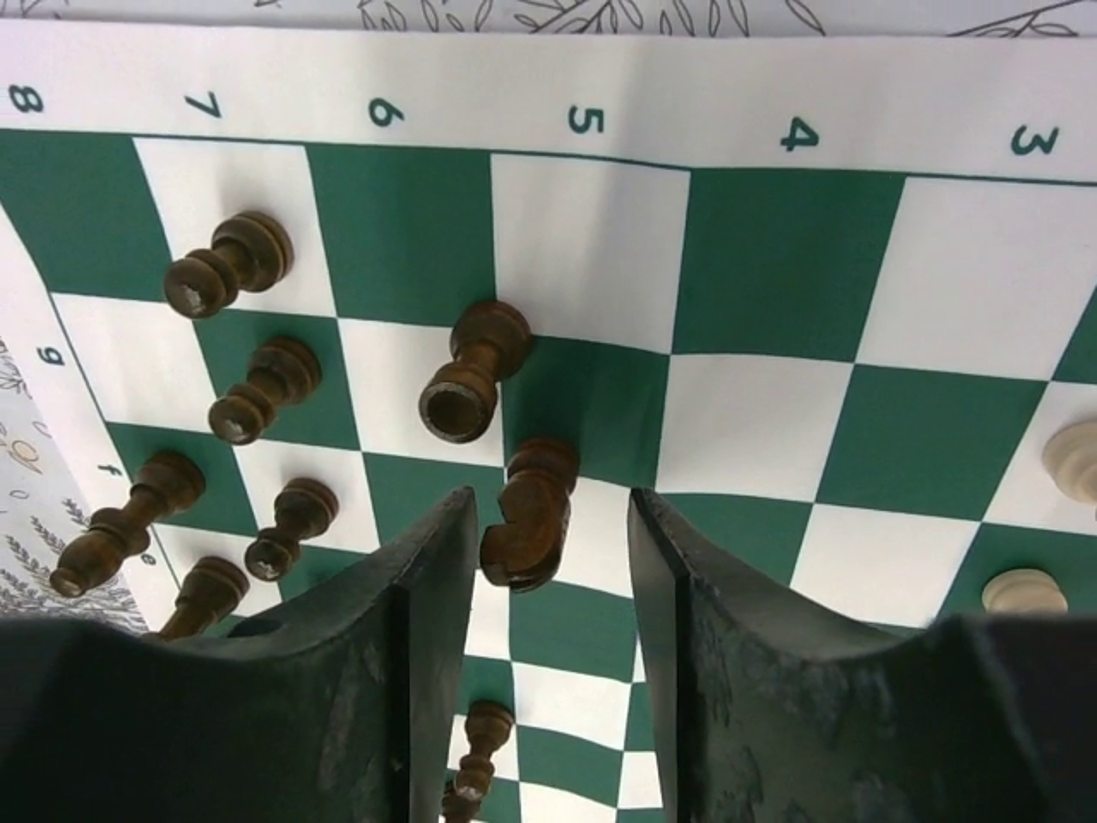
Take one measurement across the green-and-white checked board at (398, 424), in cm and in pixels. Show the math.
Real size ≈ 24.6 cm
Opposite edges: (46, 418), (1045, 437)
Size in the image = √((1045 − 46)² + (437 − 418)²) = 999 px
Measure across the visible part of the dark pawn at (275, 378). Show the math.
Real size ≈ 2.8 cm
Opposite edges: (213, 430), (310, 350)
Size in the image = √((310 − 213)² + (430 − 350)²) = 126 px
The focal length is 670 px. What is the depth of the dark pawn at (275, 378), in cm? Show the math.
Distance = focal length × real size ÷ size in the image = 670 × 2.8 ÷ 126 = 14.9 cm
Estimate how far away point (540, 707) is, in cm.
21.9
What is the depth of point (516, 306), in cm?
14.0
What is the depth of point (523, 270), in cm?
13.6
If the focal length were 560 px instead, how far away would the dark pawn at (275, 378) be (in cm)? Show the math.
Distance = focal length × real size ÷ size in the image = 560 × 2.8 ÷ 126 = 12.4 cm
